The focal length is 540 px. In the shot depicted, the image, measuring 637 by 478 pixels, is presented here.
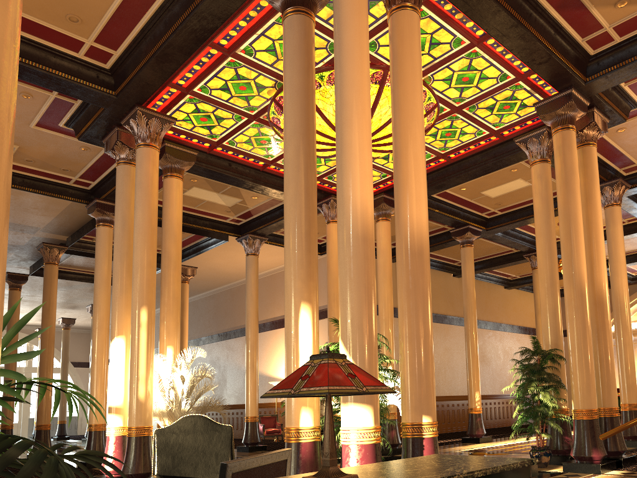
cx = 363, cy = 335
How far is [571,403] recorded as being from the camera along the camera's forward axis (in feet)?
84.1

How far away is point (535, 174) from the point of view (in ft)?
32.2

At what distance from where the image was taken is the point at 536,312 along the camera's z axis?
58.1 feet

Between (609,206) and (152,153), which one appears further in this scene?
(609,206)

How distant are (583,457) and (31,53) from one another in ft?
31.9

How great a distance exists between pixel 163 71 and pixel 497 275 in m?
16.9

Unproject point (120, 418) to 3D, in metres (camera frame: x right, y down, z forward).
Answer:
(-3.85, 1.33, 8.69)

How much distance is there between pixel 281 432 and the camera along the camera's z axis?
56.7ft

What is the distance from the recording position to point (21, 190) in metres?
11.5

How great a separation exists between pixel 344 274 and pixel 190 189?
8919 millimetres

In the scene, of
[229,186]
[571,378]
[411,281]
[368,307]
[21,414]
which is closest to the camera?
[368,307]

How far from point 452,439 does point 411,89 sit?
40.0 ft

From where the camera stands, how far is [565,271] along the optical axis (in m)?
8.42

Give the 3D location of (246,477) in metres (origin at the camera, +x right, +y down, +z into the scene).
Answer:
(-0.46, 0.58, 2.22)

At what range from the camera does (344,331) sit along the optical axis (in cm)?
486

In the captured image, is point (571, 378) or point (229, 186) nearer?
point (571, 378)

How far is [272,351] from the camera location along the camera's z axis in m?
20.0

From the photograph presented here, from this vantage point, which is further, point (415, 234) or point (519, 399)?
point (519, 399)

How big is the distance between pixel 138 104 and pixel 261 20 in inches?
102

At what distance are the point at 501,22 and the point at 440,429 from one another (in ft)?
47.4

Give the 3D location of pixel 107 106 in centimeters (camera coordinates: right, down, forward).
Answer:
(-402, -358, 847)

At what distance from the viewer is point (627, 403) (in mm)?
11638

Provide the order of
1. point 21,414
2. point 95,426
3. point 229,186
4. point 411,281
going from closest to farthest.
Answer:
point 411,281 < point 95,426 < point 229,186 < point 21,414
